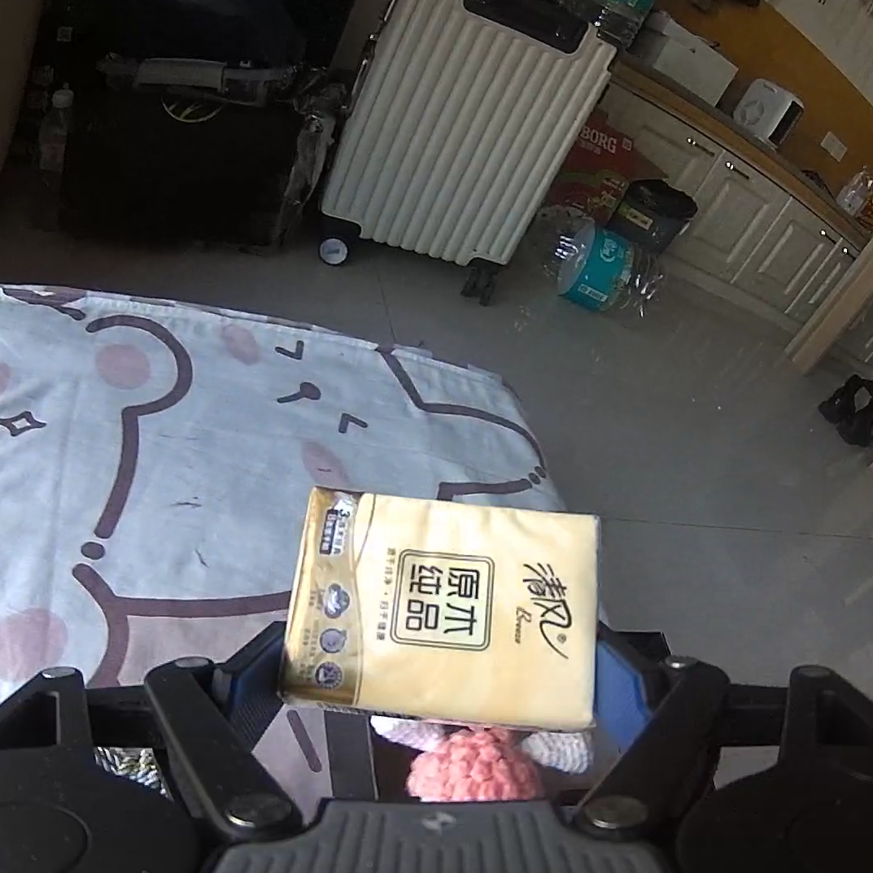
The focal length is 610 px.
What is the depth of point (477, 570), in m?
0.126
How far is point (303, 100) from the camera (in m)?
0.793
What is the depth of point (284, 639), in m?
0.125
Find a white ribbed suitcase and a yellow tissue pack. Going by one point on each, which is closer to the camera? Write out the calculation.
White ribbed suitcase: at (463, 124), depth ≈ 80.3 cm
Yellow tissue pack: at (422, 608), depth ≈ 12.2 cm
Comparison: 12.2 < 80.3
Answer: yellow tissue pack
